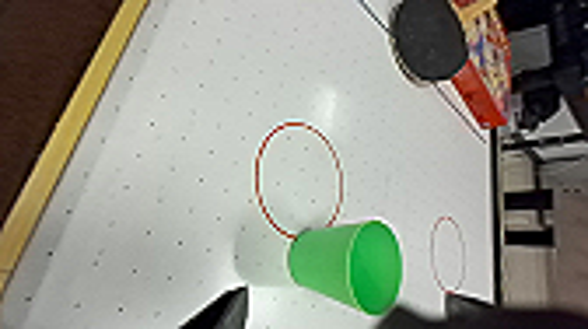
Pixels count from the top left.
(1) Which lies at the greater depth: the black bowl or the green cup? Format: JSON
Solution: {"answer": "black bowl"}
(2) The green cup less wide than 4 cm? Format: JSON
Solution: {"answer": false}
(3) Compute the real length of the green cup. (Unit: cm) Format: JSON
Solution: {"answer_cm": 10.2}
